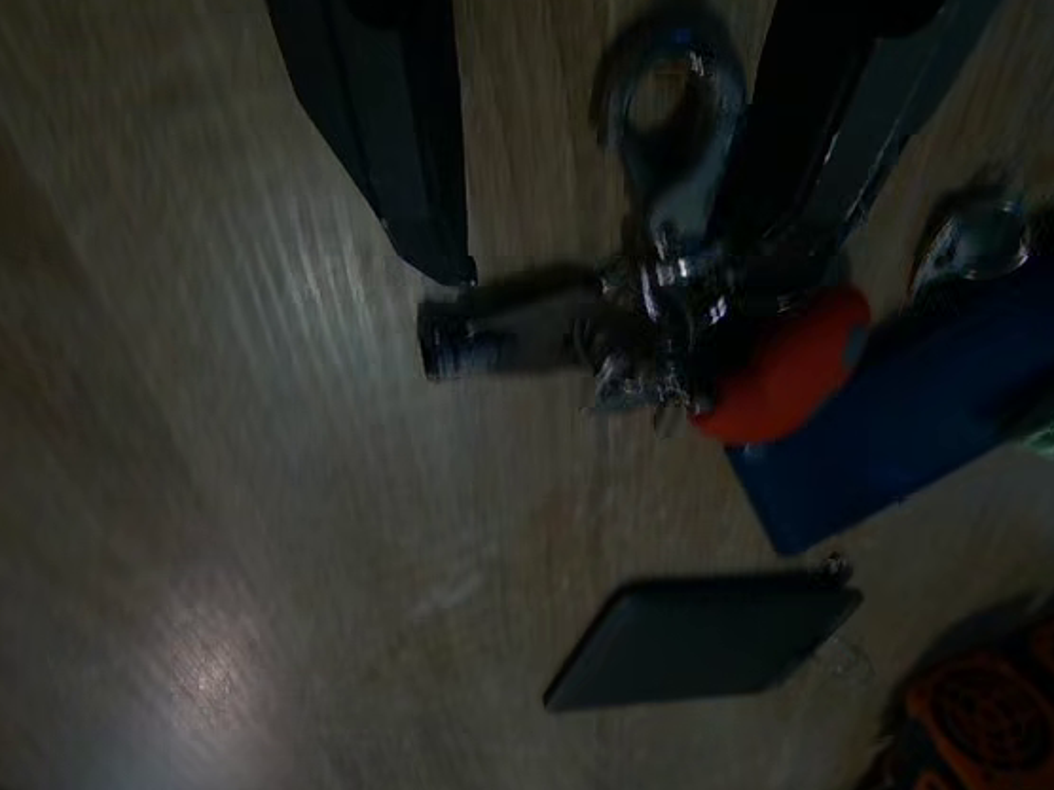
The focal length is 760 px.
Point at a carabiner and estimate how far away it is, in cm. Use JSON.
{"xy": [677, 127], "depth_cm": 13.4}
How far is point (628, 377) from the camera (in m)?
0.155
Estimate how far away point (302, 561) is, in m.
0.174
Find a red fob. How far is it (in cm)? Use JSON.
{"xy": [791, 368], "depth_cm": 15.6}
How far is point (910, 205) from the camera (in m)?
0.167
